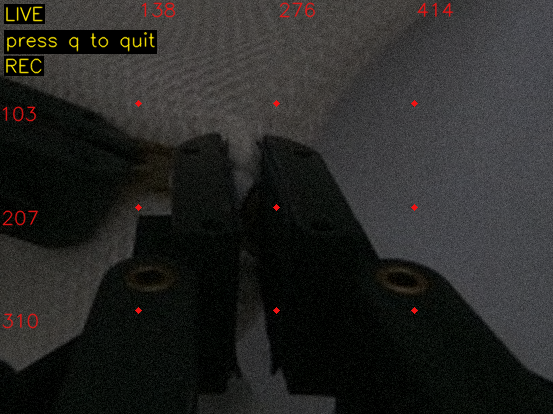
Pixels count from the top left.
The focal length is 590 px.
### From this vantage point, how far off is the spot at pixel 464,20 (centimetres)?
22.0 centimetres

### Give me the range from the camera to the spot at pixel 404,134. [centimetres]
18.9 centimetres

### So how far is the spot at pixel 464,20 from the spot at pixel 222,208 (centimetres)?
17.1 centimetres

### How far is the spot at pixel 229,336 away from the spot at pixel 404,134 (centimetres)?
12.4 centimetres

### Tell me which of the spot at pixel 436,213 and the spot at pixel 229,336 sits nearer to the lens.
The spot at pixel 229,336

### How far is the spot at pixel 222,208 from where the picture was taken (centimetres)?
8.2 centimetres

